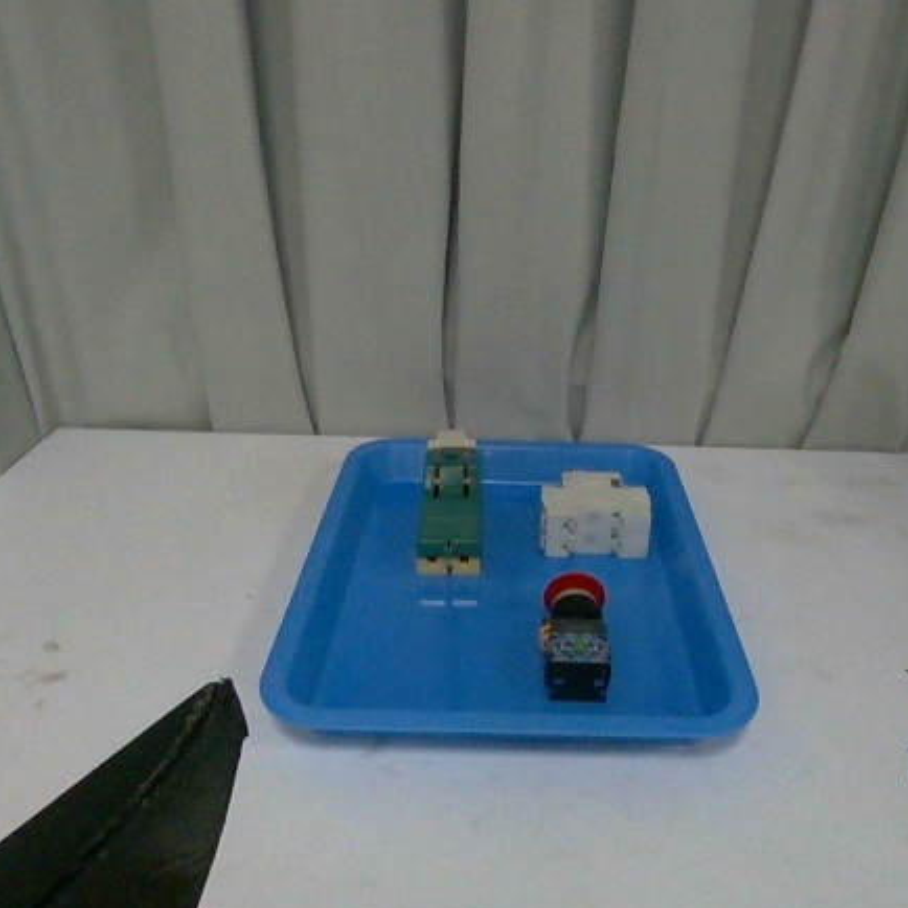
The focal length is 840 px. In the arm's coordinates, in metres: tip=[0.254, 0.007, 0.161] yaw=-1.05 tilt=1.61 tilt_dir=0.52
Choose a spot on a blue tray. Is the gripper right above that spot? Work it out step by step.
Blue tray: pixel (371, 668)
Going straight down, the gripper lands: below the picture
Error right in the picture ~ -0.075 m
Error up in the picture ~ 0.318 m
Picture right, in the arm's axes = (cos(yaw), sin(yaw)) = (cos(-1.05), sin(-1.05)) = (0.498, -0.867)
Picture up, in the arm's axes = (-sin(yaw), cos(yaw)) = (0.867, 0.498)
Move = error right * picture right + error up * picture up = -0.075 * (0.498, -0.867) + 0.318 * (0.867, 0.498) = (0.238, 0.223) m
New position = tip + move = (0.254, 0.007) + (0.238, 0.223) = (0.492, 0.230) m
Length of the move = sqrt(0.238**2 + 0.223**2) = 0.326 m
Lined up (within 0.02 m)? 0.326 >= 0.02, so no
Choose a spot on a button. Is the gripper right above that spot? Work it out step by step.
Button: pixel (576, 637)
Going straight down, the gripper lands: below the picture
Error right in the picture ~ 0.044 m
Error up in the picture ~ 0.307 m
Picture right, in the arm's axes = (cos(yaw), sin(yaw)) = (cos(-1.05), sin(-1.05)) = (0.498, -0.867)
Picture up, in the arm's axes = (-sin(yaw), cos(yaw)) = (0.867, 0.498)
Move = error right * picture right + error up * picture up = 0.044 * (0.498, -0.867) + 0.307 * (0.867, 0.498) = (0.288, 0.115) m
New position = tip + move = (0.254, 0.007) + (0.288, 0.115) = (0.542, 0.122) m
Length of the move = sqrt(0.288**2 + 0.115**2) = 0.310 m
Lined up (within 0.02 m)? 0.310 >= 0.02, so no
